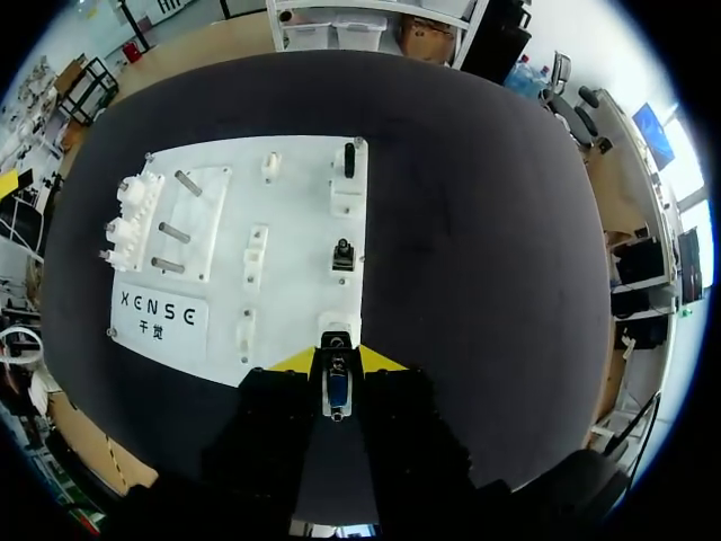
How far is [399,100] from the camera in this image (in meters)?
0.251

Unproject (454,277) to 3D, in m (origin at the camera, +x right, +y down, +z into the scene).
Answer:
(0.101, 0.014, 0.210)

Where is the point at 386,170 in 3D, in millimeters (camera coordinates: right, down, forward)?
(40, -94, 228)

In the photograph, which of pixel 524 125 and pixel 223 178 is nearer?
pixel 223 178

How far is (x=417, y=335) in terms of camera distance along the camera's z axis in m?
0.199

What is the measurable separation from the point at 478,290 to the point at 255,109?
0.333m

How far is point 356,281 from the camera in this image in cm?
19.8

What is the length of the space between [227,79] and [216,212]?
0.259 m

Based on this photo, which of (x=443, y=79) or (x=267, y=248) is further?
(x=443, y=79)

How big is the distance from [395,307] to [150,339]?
0.253m

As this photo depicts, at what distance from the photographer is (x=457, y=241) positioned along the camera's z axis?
8.53 inches

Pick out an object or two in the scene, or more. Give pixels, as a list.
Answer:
- socket block [338,326]

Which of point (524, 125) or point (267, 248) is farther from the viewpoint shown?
point (524, 125)

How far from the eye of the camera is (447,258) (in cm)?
21.3

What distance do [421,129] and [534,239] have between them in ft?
0.627

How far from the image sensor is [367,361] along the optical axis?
0.092 m

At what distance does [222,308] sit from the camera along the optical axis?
0.623 ft

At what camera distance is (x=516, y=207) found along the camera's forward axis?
9.00 inches
